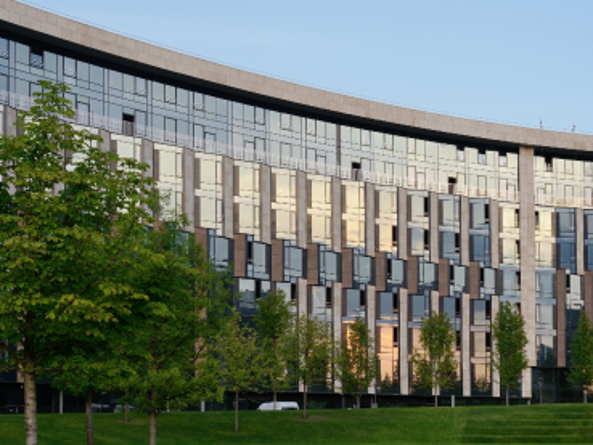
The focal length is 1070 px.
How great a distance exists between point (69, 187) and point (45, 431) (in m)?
42.6

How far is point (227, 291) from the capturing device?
53.4 metres

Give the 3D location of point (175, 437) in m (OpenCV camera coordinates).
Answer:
(-7.58, 13.56, 67.39)

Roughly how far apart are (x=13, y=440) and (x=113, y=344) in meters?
36.3

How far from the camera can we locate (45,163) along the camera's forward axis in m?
23.1

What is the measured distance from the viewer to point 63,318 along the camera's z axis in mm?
21163

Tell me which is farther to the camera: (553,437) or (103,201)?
(553,437)

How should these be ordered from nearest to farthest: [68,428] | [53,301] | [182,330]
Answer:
1. [53,301]
2. [182,330]
3. [68,428]

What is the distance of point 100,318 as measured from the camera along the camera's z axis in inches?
845

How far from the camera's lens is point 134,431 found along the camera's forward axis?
6605 cm

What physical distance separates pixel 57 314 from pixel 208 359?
30.9 m

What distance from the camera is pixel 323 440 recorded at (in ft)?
238

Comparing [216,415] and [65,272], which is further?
[216,415]

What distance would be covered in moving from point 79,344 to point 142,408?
2517 centimetres

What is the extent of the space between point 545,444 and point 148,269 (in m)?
47.2

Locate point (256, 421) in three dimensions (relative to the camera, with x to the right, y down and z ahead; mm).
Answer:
(-2831, 14075, 75384)

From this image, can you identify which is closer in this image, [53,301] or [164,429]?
[53,301]

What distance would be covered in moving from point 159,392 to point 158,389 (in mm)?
253

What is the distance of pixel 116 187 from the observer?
912 inches

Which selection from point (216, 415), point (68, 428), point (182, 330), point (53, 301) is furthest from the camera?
point (216, 415)

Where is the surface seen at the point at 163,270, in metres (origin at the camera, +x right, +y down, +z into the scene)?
(-3.03, 1.10, 24.41)

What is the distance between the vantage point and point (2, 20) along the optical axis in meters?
80.2

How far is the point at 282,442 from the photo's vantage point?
7011 centimetres
